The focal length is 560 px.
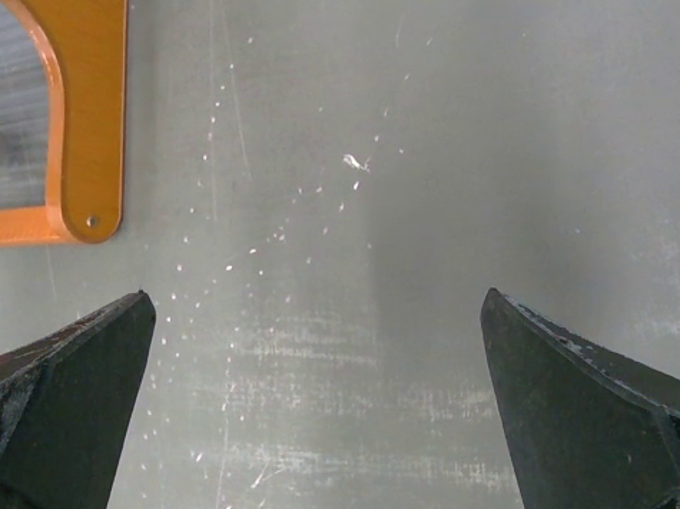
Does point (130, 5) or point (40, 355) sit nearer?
point (40, 355)

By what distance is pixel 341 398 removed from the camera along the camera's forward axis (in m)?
0.249

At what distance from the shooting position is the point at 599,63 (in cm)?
21.0

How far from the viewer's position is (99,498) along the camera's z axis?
0.384 ft

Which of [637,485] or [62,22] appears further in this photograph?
[62,22]

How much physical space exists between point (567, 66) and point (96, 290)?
0.262m

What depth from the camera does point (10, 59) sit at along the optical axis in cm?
34.8

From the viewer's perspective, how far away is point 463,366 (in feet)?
0.747

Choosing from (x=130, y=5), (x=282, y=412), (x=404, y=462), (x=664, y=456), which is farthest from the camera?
(x=130, y=5)

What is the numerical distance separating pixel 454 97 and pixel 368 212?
6.0cm

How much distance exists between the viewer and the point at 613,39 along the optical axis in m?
0.208

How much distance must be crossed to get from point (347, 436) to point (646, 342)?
125mm

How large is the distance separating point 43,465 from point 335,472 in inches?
6.83

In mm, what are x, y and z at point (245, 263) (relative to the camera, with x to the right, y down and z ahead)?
(-46, 4, 271)

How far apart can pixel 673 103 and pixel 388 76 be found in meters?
0.111

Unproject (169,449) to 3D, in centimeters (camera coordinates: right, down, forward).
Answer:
(-8.7, 9.9, 28.6)

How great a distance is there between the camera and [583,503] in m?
0.096

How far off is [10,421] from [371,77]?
204 mm

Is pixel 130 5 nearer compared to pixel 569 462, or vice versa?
pixel 569 462

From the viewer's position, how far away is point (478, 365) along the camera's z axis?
225 mm

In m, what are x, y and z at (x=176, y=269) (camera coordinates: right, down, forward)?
(-0.084, 0.008, 0.289)

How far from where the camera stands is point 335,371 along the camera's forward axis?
0.250 meters

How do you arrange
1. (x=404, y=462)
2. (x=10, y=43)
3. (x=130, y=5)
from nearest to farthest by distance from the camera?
1. (x=404, y=462)
2. (x=130, y=5)
3. (x=10, y=43)
